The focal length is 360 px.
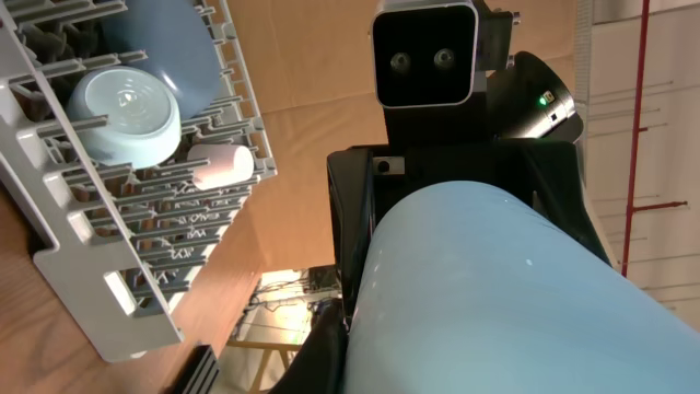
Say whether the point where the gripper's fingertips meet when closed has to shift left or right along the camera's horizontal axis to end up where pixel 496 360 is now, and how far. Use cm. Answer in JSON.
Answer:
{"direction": "right", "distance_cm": 2.1}

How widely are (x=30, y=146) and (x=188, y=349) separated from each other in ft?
1.287

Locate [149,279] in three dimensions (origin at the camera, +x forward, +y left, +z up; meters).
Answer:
(0.361, 0.208, -0.084)

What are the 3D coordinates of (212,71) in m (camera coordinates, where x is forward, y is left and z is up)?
(0.548, 0.217, 0.195)

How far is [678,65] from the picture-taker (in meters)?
2.722

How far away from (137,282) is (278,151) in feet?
1.604

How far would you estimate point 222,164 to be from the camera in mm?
551

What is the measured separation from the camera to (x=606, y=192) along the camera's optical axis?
314.7 cm

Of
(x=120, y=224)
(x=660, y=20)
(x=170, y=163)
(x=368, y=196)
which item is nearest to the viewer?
(x=368, y=196)

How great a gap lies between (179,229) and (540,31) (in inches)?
29.48

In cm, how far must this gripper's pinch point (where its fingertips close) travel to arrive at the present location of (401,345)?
4.0

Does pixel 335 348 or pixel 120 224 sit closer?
pixel 335 348

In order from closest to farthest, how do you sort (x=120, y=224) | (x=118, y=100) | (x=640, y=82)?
1. (x=120, y=224)
2. (x=118, y=100)
3. (x=640, y=82)

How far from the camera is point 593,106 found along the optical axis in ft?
9.507

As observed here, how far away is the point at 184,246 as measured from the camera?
0.540 meters

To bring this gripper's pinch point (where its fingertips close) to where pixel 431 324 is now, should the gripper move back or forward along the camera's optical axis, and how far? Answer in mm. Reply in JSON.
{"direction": "back", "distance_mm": 37}

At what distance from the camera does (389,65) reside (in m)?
0.149

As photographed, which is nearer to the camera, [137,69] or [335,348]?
[335,348]

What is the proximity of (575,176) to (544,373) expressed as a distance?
0.105 m

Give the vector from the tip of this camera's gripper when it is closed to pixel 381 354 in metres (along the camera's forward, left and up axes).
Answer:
(-0.037, -0.006, 0.008)

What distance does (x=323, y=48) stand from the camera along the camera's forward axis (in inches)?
29.31

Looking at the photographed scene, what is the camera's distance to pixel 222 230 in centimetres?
63.0

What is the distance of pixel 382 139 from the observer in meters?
0.806

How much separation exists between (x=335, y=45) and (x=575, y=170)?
0.692 m

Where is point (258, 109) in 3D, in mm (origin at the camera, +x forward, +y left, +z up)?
(765, 203, 189)

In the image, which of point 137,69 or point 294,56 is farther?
point 294,56

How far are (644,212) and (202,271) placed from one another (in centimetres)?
388.8
